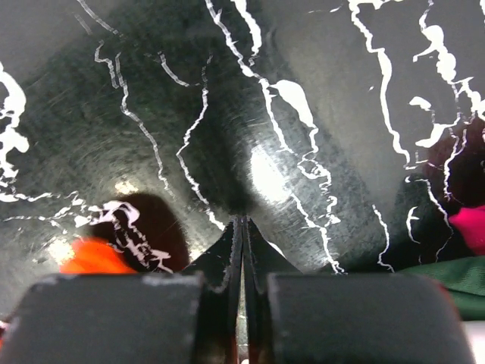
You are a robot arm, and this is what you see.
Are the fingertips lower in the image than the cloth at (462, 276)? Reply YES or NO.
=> NO
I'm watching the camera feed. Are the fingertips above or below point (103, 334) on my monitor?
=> above
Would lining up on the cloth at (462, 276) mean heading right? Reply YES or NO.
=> YES
